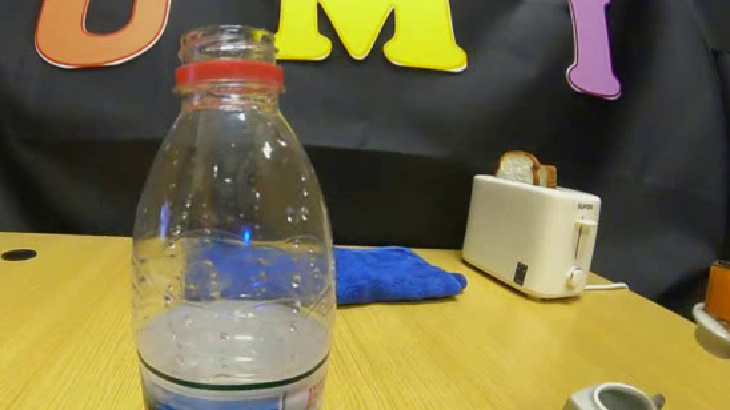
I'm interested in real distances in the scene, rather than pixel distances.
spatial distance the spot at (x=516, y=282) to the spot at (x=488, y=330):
148 mm
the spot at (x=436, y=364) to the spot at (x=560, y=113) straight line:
626 mm
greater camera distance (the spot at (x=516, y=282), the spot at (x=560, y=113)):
the spot at (x=560, y=113)
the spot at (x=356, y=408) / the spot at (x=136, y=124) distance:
547 mm
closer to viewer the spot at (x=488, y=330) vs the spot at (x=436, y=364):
the spot at (x=436, y=364)
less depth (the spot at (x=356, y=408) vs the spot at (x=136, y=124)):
the spot at (x=356, y=408)
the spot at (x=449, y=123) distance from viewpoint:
678 mm
